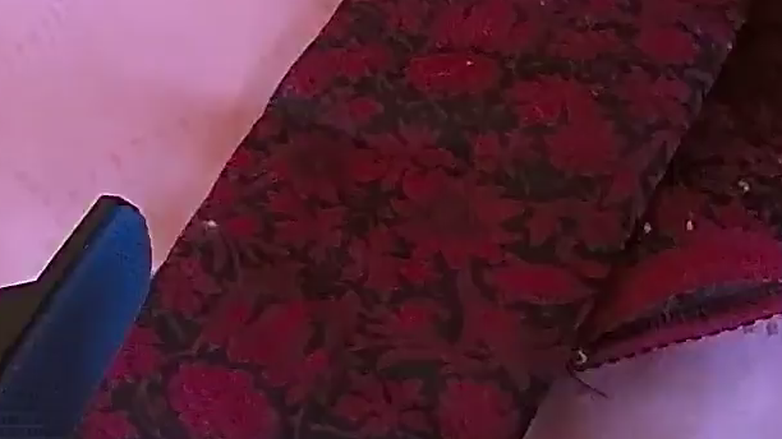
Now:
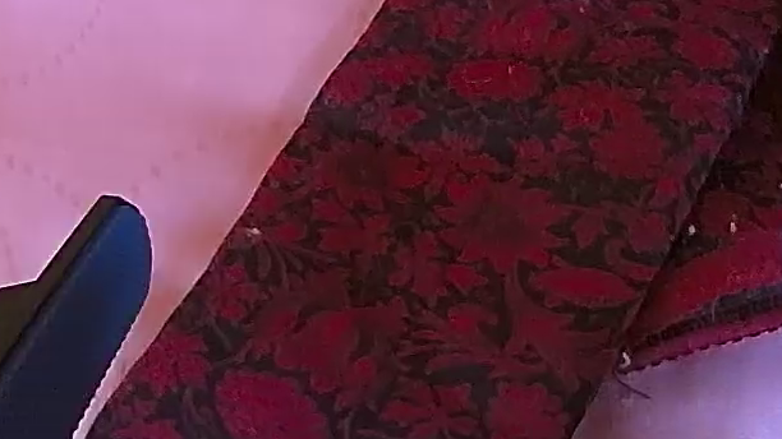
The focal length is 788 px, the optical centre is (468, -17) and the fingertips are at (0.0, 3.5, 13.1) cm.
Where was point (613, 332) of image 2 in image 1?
[566, 329]
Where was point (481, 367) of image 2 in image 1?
[432, 362]
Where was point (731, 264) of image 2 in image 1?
[687, 262]
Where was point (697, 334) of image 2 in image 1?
[655, 332]
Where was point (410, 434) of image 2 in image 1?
[361, 429]
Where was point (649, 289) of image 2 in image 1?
[602, 286]
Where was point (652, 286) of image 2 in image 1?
[605, 283]
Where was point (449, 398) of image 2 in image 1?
[400, 393]
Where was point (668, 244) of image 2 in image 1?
[623, 241]
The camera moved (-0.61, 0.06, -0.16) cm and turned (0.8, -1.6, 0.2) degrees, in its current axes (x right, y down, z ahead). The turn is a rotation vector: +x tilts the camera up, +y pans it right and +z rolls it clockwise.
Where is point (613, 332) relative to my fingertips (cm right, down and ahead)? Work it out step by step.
Match in image 1: (566, 329)
Lens distortion: too large to triangulate
Depth ≈ 18.0 cm
Right of the camera ≈ 3.6 cm
Down from the camera ≈ 8.7 cm
From the fingertips = (right, down, depth) - fingertips = (3.6, 8.7, 18.0) - (0.0, 3.5, 13.1) = (3.6, 5.2, 4.9) cm
Between the fingers? no
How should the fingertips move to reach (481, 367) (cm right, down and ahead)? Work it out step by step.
Match in image 1: (432, 362)
Lens distortion: too large to triangulate
Depth ≈ 17.3 cm
Right of the camera ≈ 0.3 cm
Down from the camera ≈ 9.2 cm
From the fingertips = (right, down, depth) - fingertips = (0.3, 9.2, 17.3) - (0.0, 3.5, 13.1) = (0.3, 5.7, 4.2) cm
Between the fingers? no
